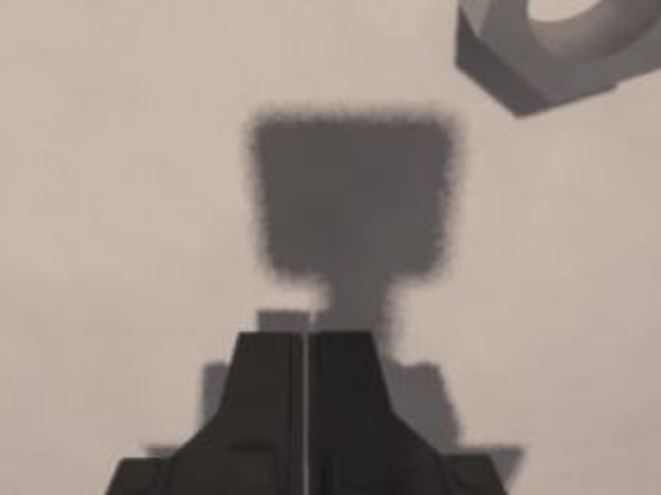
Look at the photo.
<question>What's the camera depth reading for the spot at (x=407, y=1)? I need it in cm. Number only.</question>
<answer>8.2</answer>
<question>What's the depth of the spot at (x=501, y=288) in this frame? I need it in cm. Number only.</question>
<answer>12.3</answer>
<question>In the actual world, the spot at (x=311, y=8) is how far from the spot at (x=407, y=1)? I need it in cm. Number only.</question>
<answer>1.4</answer>
